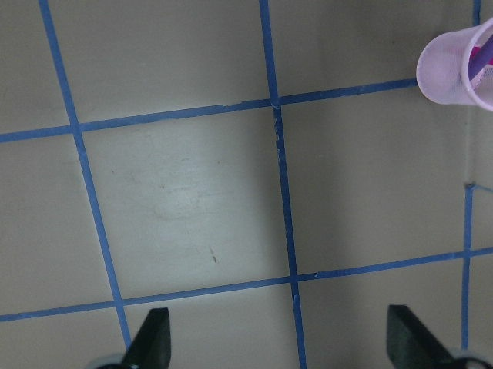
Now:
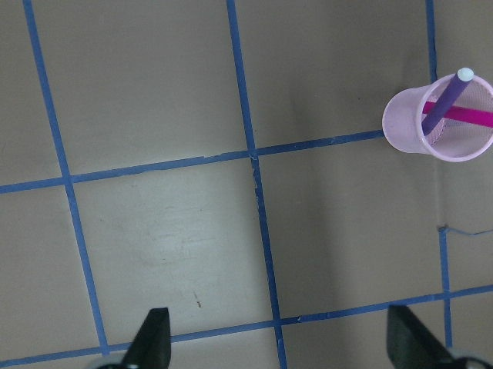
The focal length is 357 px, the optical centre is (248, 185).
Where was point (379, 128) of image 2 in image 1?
[412, 76]
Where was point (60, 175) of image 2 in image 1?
[68, 123]
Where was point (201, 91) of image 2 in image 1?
[220, 30]
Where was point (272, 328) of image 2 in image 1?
[288, 284]
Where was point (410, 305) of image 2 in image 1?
[429, 263]
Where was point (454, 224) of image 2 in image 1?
[483, 182]
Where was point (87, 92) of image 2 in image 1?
[94, 30]
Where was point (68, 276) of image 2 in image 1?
[80, 229]
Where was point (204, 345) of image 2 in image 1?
[220, 300]
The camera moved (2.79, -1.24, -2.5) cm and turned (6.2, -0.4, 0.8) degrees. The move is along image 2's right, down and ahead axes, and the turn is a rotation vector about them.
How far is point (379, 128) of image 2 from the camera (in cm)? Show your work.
Match in image 1: (412, 76)
Lens distortion: small
Without the rotation = (412, 76) rotated by (-6.2, 0.4, -0.8) degrees = (409, 115)
Parallax in x = 409 - 379 = 30 px
Pixels from centre = 409 - 248 = 161 px
Depth = (focal length * move right - pixels from centre * move ahead) / parallax = (357 * 2.79 - 161 * (-2.5)) / 30 = (996.03 - (-402.5)) / 30 = 1398.53 / 30 = 46.6 cm
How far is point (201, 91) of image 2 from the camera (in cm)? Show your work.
Match in image 1: (220, 30)
Lens distortion: small
Without the rotation = (220, 30) rotated by (-6.2, 0.4, -0.8) degrees = (222, 74)
Parallax in x = 222 - 201 = 21 px
Pixels from centre = 222 - 248 = -26 px
Depth = (focal length * move right - pixels from centre * move ahead) / parallax = (357 * 2.79 - (-26) * (-2.5)) / 21 = (996.03 - 65) / 21 = 931.03 / 21 = 44.3 cm
